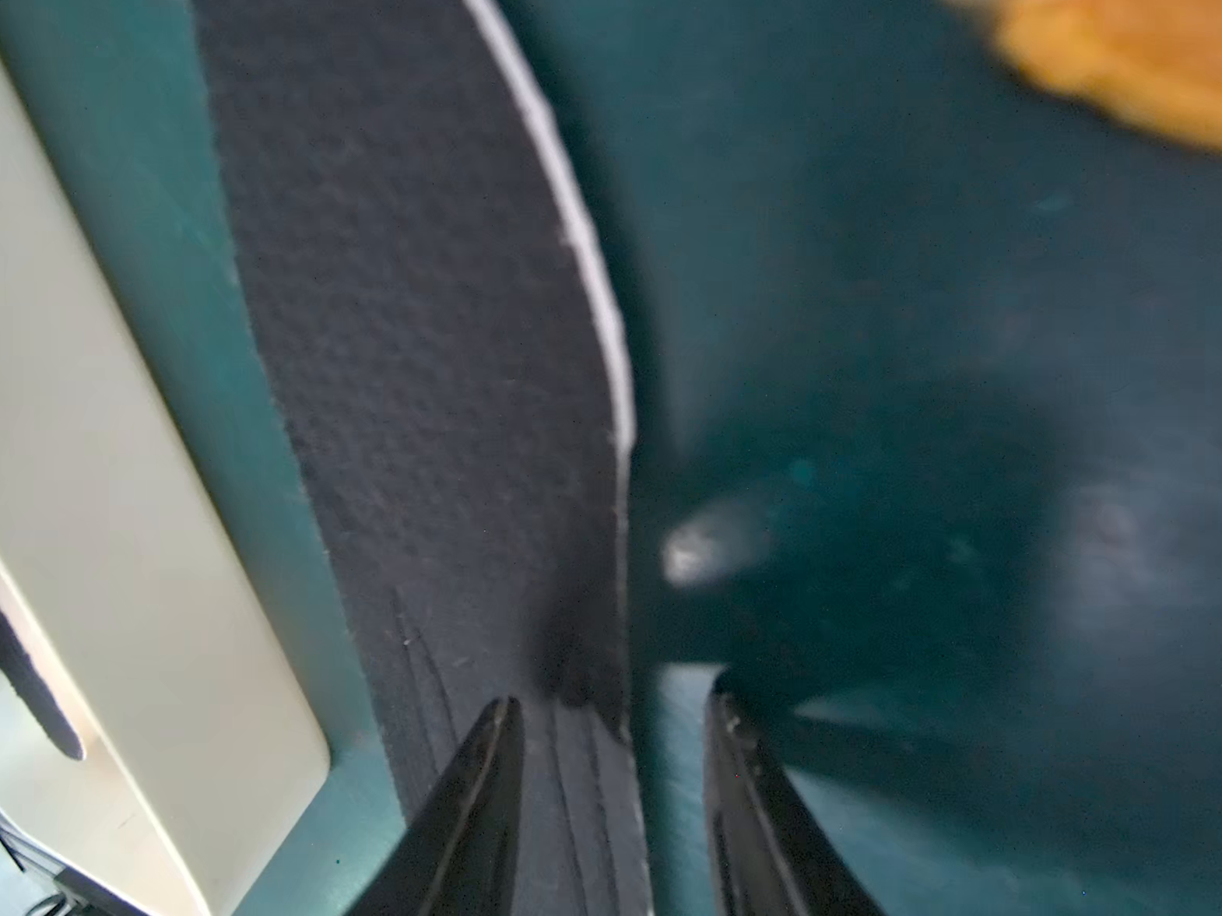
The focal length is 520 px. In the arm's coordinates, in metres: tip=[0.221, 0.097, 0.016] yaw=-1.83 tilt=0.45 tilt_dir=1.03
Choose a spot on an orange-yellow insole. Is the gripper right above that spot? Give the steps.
Orange-yellow insole: pixel (1202, 61)
Spot straight below the gripper: (629, 723)
Offset right in the picture ≈ 0.052 m
Offset up in the picture ≈ 0.093 m
Picture right, in the arm's axes = (cos(yaw), sin(yaw)) = (cos(-1.83), sin(-1.83)) = (-0.256, -0.967)
Picture up, in the arm's axes = (-sin(yaw), cos(yaw)) = (0.967, -0.256)
Move = offset right · picture right + offset up · picture up = 0.052 · (-0.256, -0.967) + 0.093 · (0.967, -0.256) = (0.077, -0.074) m
Target = tip + move = (0.221, 0.097) + (0.077, -0.074) = (0.298, 0.023) m
Distance to move = √(0.077² + (-0.074)²) = 0.107 m
Lined up (within 0.02 m)? 0.107 ≥ 0.02, so no
